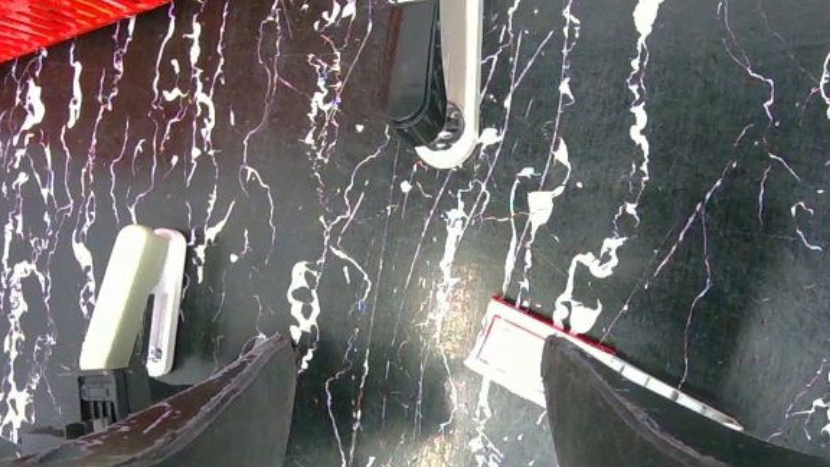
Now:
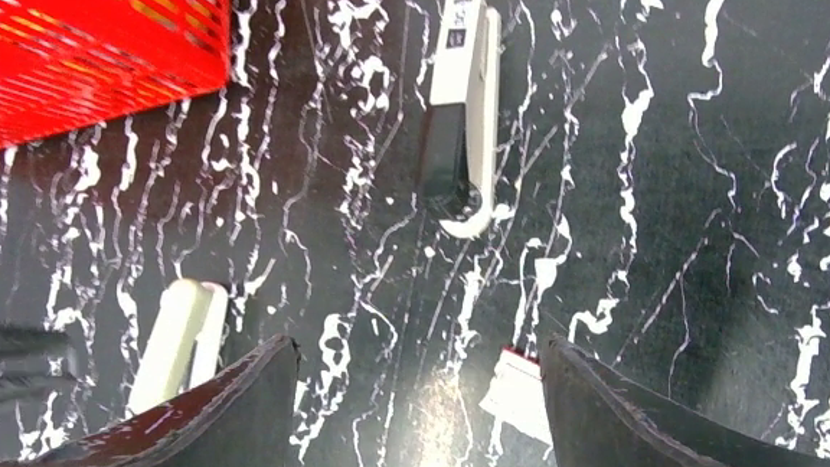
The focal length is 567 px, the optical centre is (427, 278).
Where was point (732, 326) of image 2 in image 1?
[764, 267]
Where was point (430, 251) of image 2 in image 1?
[406, 186]
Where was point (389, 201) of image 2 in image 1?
[359, 128]
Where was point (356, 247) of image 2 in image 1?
[323, 183]
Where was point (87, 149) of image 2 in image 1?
[30, 82]
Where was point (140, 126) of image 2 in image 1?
[83, 52]
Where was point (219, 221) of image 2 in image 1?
[174, 159]
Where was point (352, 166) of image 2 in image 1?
[317, 89]
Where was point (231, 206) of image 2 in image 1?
[186, 142]
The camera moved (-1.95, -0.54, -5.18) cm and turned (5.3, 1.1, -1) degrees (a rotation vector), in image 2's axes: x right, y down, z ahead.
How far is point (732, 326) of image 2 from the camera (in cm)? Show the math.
Same point in image 1: (764, 267)
Lens distortion: small
With the camera's turn undone = (764, 267) rotated by (-5.3, -1.1, 1) degrees = (750, 325)
Shift in x = 750 − 732 = 18 px
Pixels from centre = 750 − 427 = 323 px
Depth = (focal length × move right − pixels from centre × move ahead) ÷ shift = (567 × (-1.95) − 323 × (-5.18)) ÷ 18 = (-1105.65 − (-1673.14)) ÷ 18 = 567.49 ÷ 18 = 31.5 cm
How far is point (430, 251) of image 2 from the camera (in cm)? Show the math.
Same point in image 1: (406, 186)
Lens distortion: small
With the camera's turn undone = (406, 186) rotated by (-5.3, -1.1, 1) degrees = (397, 239)
Shift in x = 397 − 430 = -33 px
Pixels from centre = 397 − 427 = -30 px
Depth = (focal length × move right − pixels from centre × move ahead) ÷ shift = (567 × (-1.95) − (-30) × (-5.18)) ÷ (-33) = (-1105.65 − 155.4) ÷ (-33) = -1261.05 ÷ (-33) = 38.2 cm
